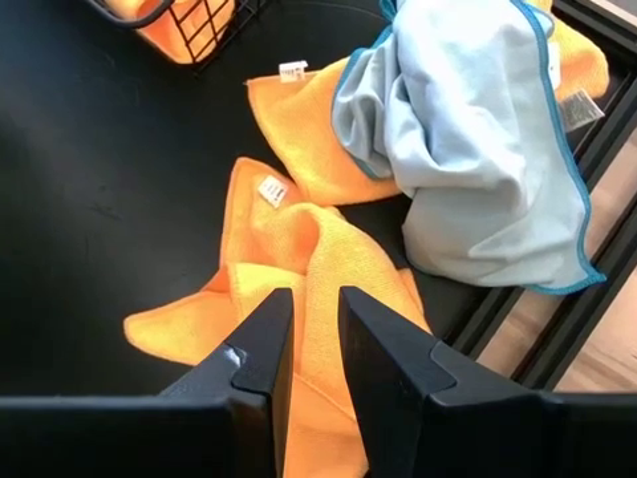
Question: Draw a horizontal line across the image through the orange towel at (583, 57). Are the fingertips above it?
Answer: Nope.

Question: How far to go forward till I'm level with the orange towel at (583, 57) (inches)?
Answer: 10 in from the fingertips.

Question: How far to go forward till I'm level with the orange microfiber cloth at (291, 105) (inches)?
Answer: 10 in from the fingertips.

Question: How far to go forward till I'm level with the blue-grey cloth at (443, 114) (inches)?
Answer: 7 in from the fingertips.

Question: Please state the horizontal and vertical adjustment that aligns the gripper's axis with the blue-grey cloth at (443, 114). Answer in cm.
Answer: Aligning the claw with the blue-grey cloth at (443, 114) in the gripper's own frame takes 9 cm right and 3 cm up.

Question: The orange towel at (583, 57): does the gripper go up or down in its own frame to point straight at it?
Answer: For pointing at the orange towel at (583, 57), the required vertical shift in the gripper frame is up.

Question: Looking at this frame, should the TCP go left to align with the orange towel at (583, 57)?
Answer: Nope

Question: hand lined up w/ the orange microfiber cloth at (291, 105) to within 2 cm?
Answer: Nope

